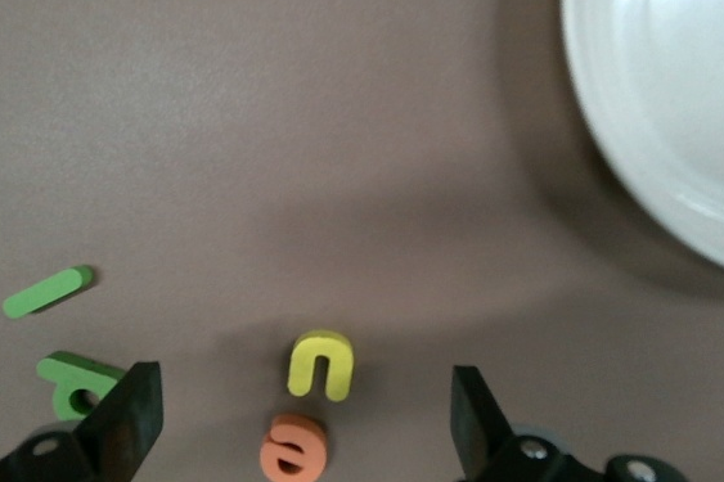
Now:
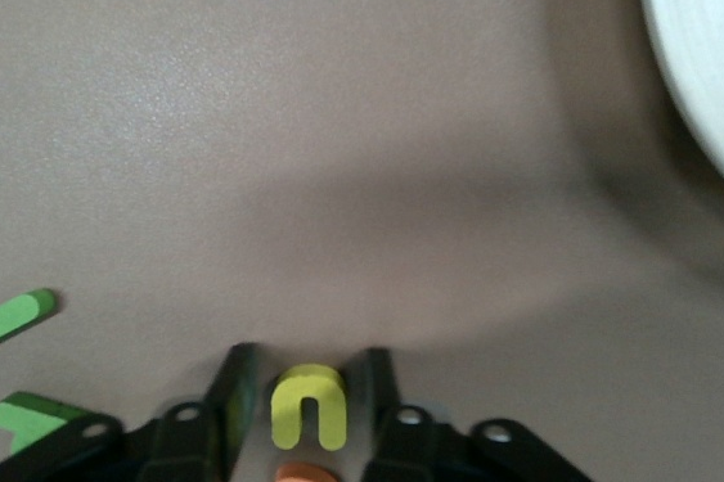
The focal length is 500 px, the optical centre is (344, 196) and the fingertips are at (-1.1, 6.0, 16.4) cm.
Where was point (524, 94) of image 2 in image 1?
[481, 121]
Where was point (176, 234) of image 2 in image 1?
[196, 223]
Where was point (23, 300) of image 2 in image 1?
[68, 273]
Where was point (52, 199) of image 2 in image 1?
[93, 192]
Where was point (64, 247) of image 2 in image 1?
[103, 231]
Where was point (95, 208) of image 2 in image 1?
[130, 200]
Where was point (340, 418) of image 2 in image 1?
[345, 376]
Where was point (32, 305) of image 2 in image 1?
[76, 278]
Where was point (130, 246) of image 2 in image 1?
[157, 231]
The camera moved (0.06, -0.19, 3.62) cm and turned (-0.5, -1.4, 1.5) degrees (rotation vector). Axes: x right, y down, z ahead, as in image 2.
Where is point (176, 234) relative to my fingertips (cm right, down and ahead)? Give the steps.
In image 1: (196, 223)
Lens distortion: small
With the camera's turn undone = (196, 223) rotated by (0.5, 1.4, -1.5) degrees = (210, 222)
Disparity in x = 210 - 176 = 34 px
Pixels from centre = 210 - 344 = -134 px
Depth = (focal length × move right - pixels from centre × move ahead) / disparity = (500 × 0.06 - (-134) × 3.62) / 34 = (30 - (-485.08)) / 34 = 515.08 / 34 = 15.1 cm
Right of the camera = (x - centre x) × depth / focal length = (176 - 344) × 15.1 / 500 = -5.1 cm
Down from the camera = (y - centre y) × depth / focal length = (234 - 196) × 15.1 / 500 = 1.1 cm
Offset = (right, down, depth) - fingertips = (-5.1, 1.1, 15.1) - (-1.1, 6.0, 16.4) = (-4.0, -4.9, -1.3) cm
Between the fingers? no
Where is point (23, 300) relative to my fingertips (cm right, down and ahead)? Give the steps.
In image 1: (68, 273)
Lens distortion: small
With the camera's turn undone = (68, 273) rotated by (0.5, 1.4, -1.5) degrees = (86, 275)
Disparity in x = 86 - 23 = 63 px
Pixels from centre = 86 - 344 = -258 px
Depth = (focal length × move right - pixels from centre × move ahead) / disparity = (500 × 0.06 - (-258) × 3.62) / 63 = (30 - (-933.96)) / 63 = 963.96 / 63 = 15.3 cm
Right of the camera = (x - centre x) × depth / focal length = (23 - 344) × 15.3 / 500 = -9.8 cm
Down from the camera = (y - centre y) × depth / focal length = (300 - 196) × 15.3 / 500 = 3.2 cm
Offset = (right, down, depth) - fingertips = (-9.8, 3.2, 15.3) - (-1.1, 6.0, 16.4) = (-8.7, -2.8, -1.1) cm
Between the fingers? no
